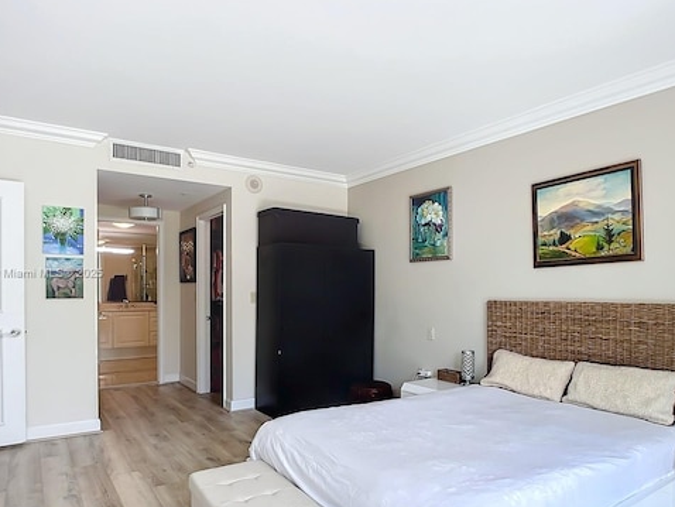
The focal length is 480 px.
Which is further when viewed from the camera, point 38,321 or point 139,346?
point 139,346

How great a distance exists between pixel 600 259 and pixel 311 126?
2.45 m

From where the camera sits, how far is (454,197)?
4374 millimetres

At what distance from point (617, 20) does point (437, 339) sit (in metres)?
2.93

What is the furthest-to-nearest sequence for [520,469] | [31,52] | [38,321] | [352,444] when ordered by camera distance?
[38,321] > [31,52] > [352,444] > [520,469]

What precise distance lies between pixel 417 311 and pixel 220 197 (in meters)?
2.48

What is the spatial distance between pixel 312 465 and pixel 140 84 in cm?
263

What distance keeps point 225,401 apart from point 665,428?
13.4ft

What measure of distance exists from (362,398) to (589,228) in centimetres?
252

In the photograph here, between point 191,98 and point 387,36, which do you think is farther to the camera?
point 191,98

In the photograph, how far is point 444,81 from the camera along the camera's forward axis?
3.14 m

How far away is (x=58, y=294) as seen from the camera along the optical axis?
4.29m

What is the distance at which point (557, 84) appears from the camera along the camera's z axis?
10.3ft

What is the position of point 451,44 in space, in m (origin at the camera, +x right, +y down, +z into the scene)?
(0.63, -1.14, 2.66)

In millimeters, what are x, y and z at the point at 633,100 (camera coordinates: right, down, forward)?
(1940, -997, 3068)

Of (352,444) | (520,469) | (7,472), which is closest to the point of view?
(520,469)

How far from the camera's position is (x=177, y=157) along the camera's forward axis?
191 inches

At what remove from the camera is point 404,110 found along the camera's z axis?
3.69 m

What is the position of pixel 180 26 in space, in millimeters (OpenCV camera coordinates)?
(-788, -1147, 2570)

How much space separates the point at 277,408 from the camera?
4.60m

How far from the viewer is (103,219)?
628cm

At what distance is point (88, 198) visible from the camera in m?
4.43

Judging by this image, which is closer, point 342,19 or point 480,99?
point 342,19
